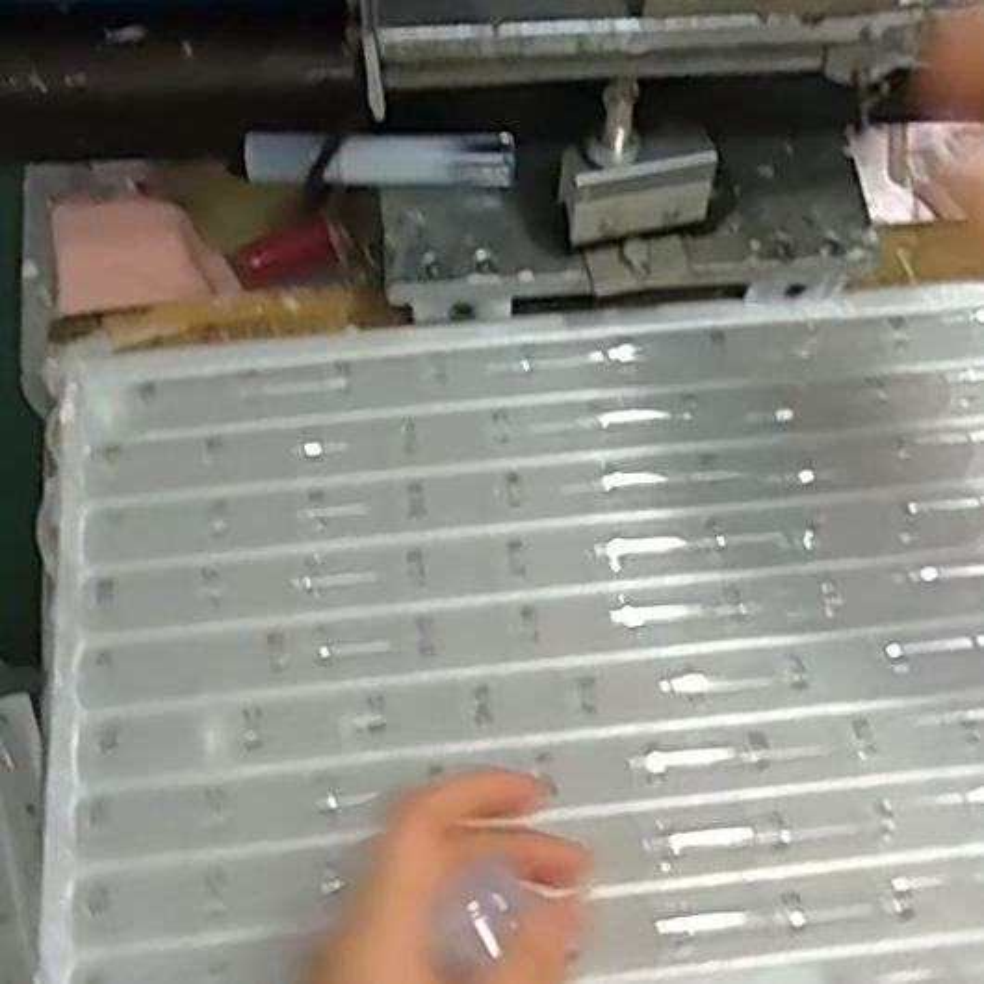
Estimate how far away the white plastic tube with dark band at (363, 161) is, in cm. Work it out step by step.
Opposite edges: (244, 159), (515, 159)
True size ~ 10.8 cm
Apparent size = 515 - 244 = 271 px
Focal length ~ 1050 px
Depth = focal length * true size / apparent size = 1050 * 10.8 / 271 = 41.8 cm
